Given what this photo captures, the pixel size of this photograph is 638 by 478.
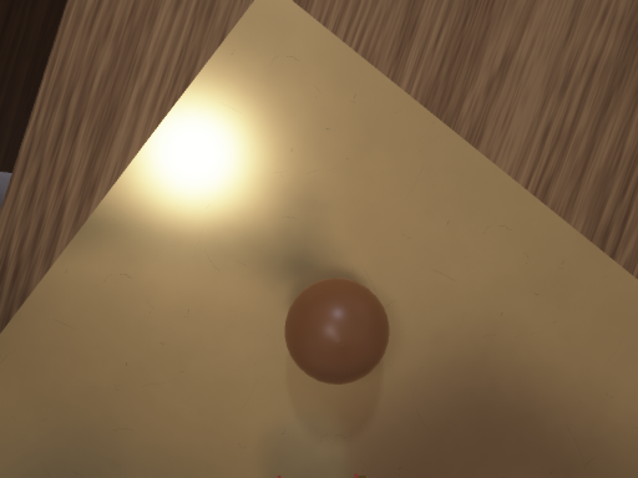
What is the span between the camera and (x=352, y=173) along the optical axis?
349mm

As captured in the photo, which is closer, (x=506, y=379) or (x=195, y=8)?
(x=195, y=8)

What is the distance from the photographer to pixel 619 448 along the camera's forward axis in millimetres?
367

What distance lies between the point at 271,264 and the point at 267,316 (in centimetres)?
3.7

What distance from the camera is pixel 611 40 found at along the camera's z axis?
35.0 centimetres

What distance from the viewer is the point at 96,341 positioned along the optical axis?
34.9cm

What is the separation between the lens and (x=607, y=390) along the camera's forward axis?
1.194 ft

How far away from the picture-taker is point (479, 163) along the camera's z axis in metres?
0.35

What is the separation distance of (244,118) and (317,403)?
0.677 ft

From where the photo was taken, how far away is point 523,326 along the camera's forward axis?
1.178 ft

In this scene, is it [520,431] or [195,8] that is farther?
[520,431]

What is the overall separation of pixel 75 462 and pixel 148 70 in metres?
0.28

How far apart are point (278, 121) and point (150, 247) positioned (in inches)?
4.88

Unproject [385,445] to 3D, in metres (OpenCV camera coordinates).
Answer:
(0.048, 0.148, 0.361)

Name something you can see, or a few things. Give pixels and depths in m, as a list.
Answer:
- ball (337, 331): 0.288 m

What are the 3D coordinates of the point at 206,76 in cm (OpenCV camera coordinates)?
(-7.7, -11.1, 34.1)

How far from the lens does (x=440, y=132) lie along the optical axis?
0.35 m
